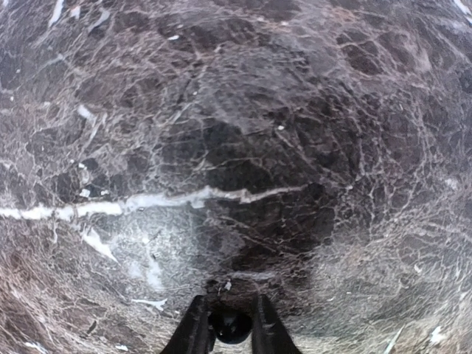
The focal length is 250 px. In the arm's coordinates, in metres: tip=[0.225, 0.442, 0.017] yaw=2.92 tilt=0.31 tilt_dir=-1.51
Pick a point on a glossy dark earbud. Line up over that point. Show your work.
Glossy dark earbud: pixel (231, 324)
Going straight down, the gripper lands at: (230, 302)
Gap right in the image: about 0.002 m
Gap up in the image: about 0.007 m, ignoring height (the point only appears below the landing spot because of the viewpoint)
Image right, in the arm's axes = (cos(yaw), sin(yaw)) = (cos(2.92), sin(2.92)) = (-0.976, 0.220)
Image up, in the arm's axes = (-sin(yaw), cos(yaw)) = (-0.220, -0.976)
Move = gap right * image right + gap up * image up = 0.002 * (-0.976, 0.220) + 0.007 * (-0.220, -0.976) = (-0.003, -0.006) m
New position = tip + move = (0.225, 0.442) + (-0.003, -0.006) = (0.222, 0.436) m
Length of the move = sqrt((-0.003)^2 + (-0.006)^2) = 0.007 m
Lined up before the move (within 0.02 m)? 0.007 < 0.02, so yes
